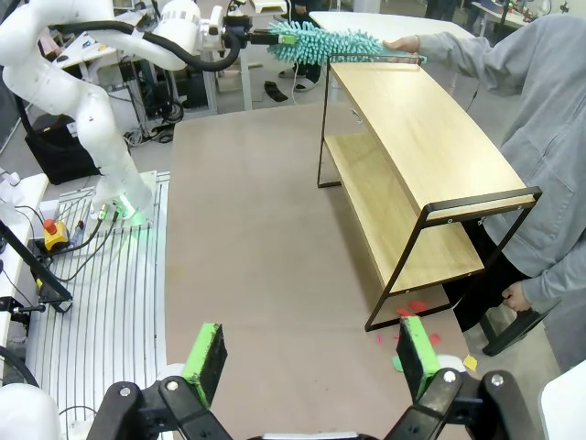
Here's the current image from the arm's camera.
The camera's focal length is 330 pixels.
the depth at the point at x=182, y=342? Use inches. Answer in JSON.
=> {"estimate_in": 23.8}
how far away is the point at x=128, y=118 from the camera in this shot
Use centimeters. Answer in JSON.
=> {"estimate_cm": 226.8}
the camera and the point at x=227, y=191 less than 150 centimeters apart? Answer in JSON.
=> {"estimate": true}
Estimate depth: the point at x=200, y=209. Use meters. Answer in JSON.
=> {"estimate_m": 0.809}
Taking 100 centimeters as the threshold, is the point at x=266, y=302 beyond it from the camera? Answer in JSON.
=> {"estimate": false}
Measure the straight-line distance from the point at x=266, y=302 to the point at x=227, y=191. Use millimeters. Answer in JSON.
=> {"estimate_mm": 331}
